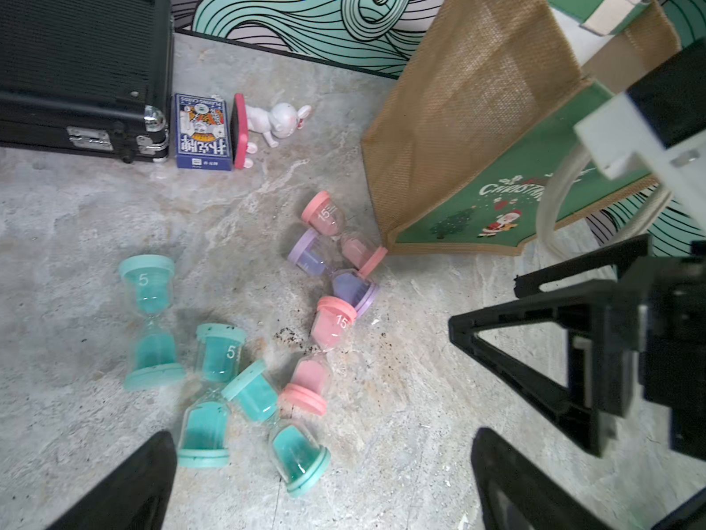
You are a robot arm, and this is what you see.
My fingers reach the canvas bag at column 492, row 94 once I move 15 cm right, 10 cm up and 23 cm forward.
